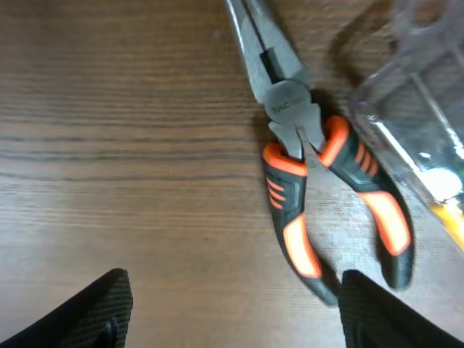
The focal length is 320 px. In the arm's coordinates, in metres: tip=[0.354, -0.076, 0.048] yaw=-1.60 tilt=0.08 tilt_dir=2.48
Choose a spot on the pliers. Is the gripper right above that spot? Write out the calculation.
Pliers: pixel (277, 73)
Spot straight below the gripper: (239, 187)
Offset right in the picture ≈ 0.012 m
Offset up in the picture ≈ 0.053 m
Picture right, in the arm's axes = (cos(yaw), sin(yaw)) = (cos(-1.60), sin(-1.60)) = (-0.029, -1.000)
Picture up, in the arm's axes = (-sin(yaw), cos(yaw)) = (1.000, -0.029)
Move = offset right * picture right + offset up * picture up = 0.012 * (-0.029, -1.000) + 0.053 * (1.000, -0.029) = (0.053, -0.014) m
Goal = tip + move = (0.354, -0.076) + (0.053, -0.014) = (0.407, -0.090) m
Length of the move = sqrt(0.053^2 + (-0.014)^2) = 0.055 m
Lined up (within 0.02 m)? 0.055 >= 0.02, so no
